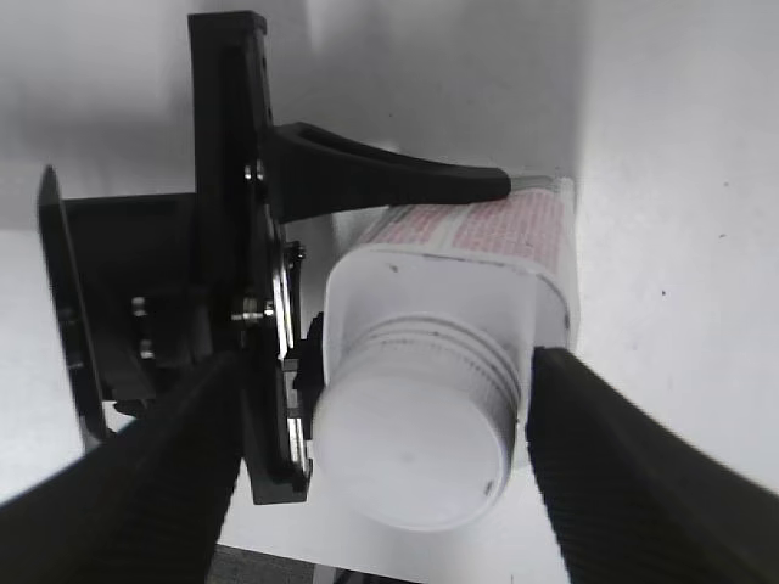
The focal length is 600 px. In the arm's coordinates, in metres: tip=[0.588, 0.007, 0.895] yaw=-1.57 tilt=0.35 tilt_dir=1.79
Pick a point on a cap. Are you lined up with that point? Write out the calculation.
Cap: pixel (415, 444)
Where the gripper would land: (386, 395)
Error right in the picture ≈ 0.010 m
Error up in the picture ≈ 0.003 m
Picture right, in the arm's axes = (cos(yaw), sin(yaw)) = (cos(-1.57), sin(-1.57)) = (0.001, -1.000)
Picture up, in the arm's axes = (-sin(yaw), cos(yaw)) = (1.000, 0.001)
Move = error right × picture right + error up × picture up = 0.010 × (0.001, -1.000) + 0.003 × (1.000, 0.001) = (0.003, -0.010) m
Target = tip + move = (0.588, 0.007) + (0.003, -0.010) = (0.591, -0.003) m
Length of the move = √(0.003² + (-0.010)²) = 0.010 m
Lined up (within 0.02 m)? 0.010 < 0.02, so yes
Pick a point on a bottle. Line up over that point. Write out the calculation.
Bottle: pixel (469, 260)
Where the gripper would land: (386, 395)
Error right in the picture ≈ 0.011 m
Error up in the picture ≈ 0.022 m
Picture right, in the arm's axes = (cos(yaw), sin(yaw)) = (cos(-1.57), sin(-1.57)) = (0.001, -1.000)
Picture up, in the arm's axes = (-sin(yaw), cos(yaw)) = (1.000, 0.001)
Move = error right × picture right + error up × picture up = 0.011 × (0.001, -1.000) + 0.022 × (1.000, 0.001) = (0.022, -0.011) m
Target = tip + move = (0.588, 0.007) + (0.022, -0.011) = (0.610, -0.004) m
Length of the move = √(0.022² + (-0.011)²) = 0.025 m
Lined up already (within 0.02 m)? 0.025 ≥ 0.02, so no
